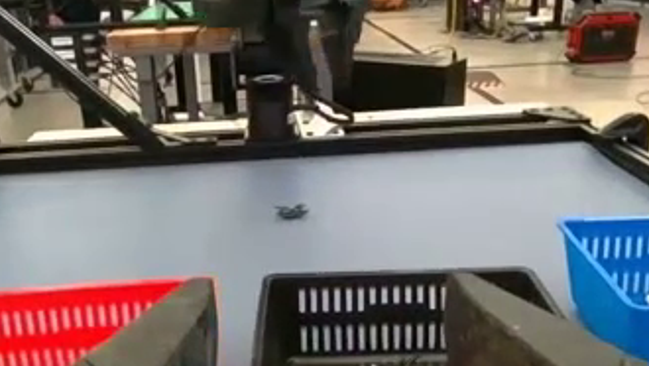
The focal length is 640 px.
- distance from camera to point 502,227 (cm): 55.7
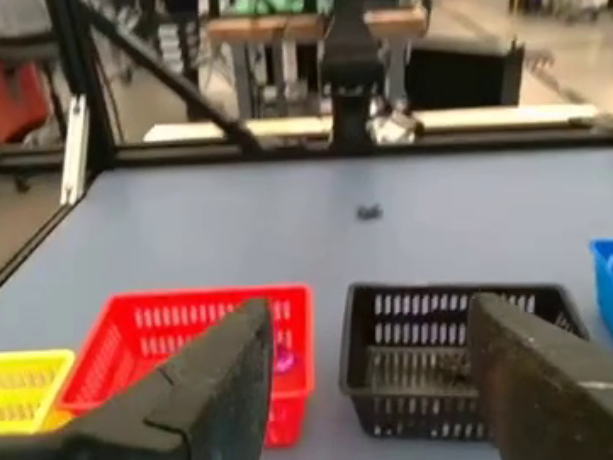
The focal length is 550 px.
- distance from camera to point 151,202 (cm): 69.0
